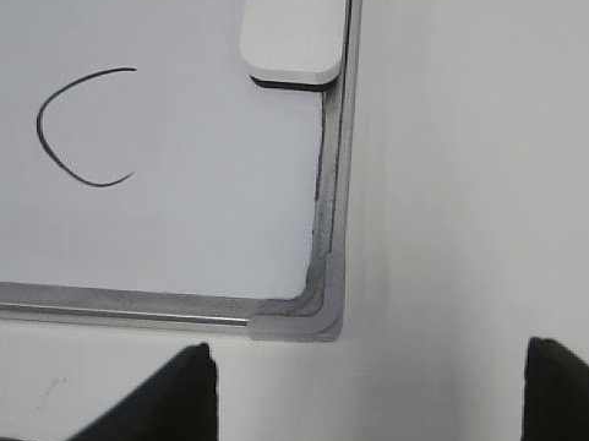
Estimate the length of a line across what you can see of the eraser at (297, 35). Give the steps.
Actual size ~ 6.4 cm
Opposite edges: (239, 35), (344, 35)
Size in pixels = 344 - 239 = 105 px
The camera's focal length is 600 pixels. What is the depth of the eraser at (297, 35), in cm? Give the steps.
Depth = focal length * actual size / size in pixels = 600 * 6.4 / 105 = 36.6 cm
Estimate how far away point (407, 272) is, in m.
0.343
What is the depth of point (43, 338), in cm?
31.6
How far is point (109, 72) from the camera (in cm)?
37.4
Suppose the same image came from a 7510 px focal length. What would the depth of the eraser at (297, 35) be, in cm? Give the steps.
Depth = focal length * actual size / size in pixels = 7510 * 6.4 / 105 = 457.8 cm
